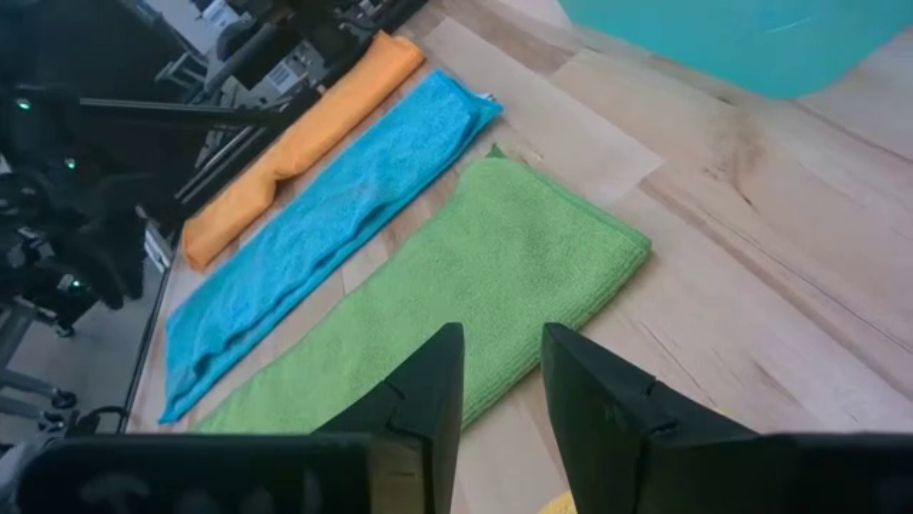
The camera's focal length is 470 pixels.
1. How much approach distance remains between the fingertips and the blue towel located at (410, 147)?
32.9 cm
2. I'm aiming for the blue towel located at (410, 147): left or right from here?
Left
